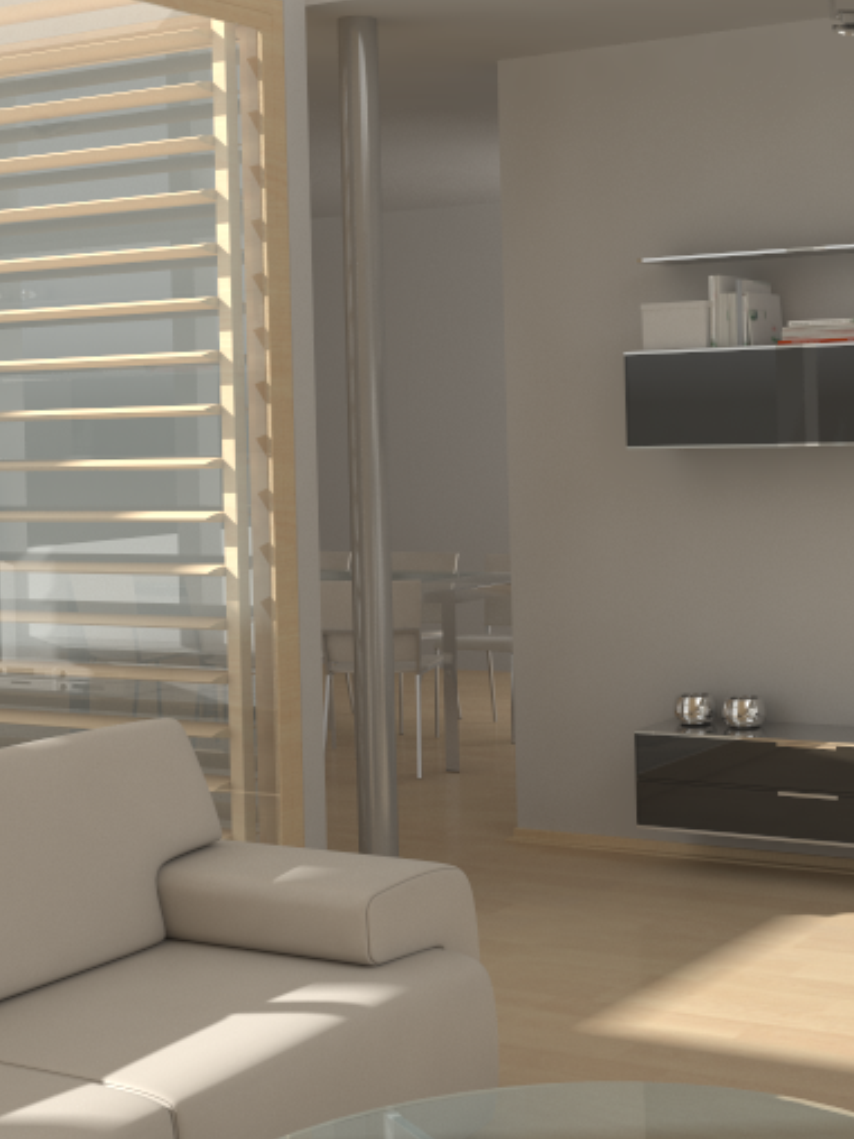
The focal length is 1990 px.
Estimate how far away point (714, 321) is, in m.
6.303
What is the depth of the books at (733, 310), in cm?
630.8
